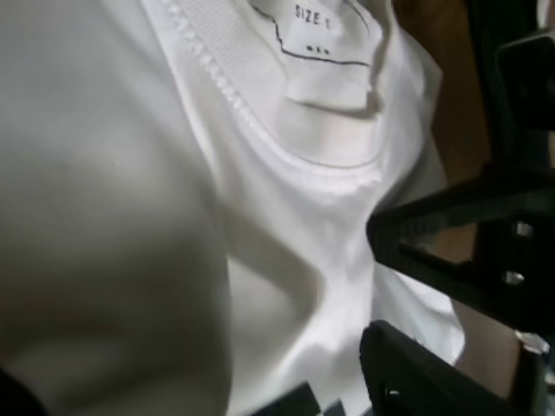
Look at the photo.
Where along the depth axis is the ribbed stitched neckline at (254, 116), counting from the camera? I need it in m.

0.119 m or so.

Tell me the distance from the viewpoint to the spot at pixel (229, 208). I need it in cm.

Somewhere near 11.4 cm.

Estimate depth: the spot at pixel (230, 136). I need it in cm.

11.4 cm or so.

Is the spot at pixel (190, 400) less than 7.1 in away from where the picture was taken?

Yes.

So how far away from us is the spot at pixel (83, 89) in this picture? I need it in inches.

It's 3.4 in away.

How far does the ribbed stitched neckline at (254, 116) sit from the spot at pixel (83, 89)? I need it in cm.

It comes to 5.1 cm.

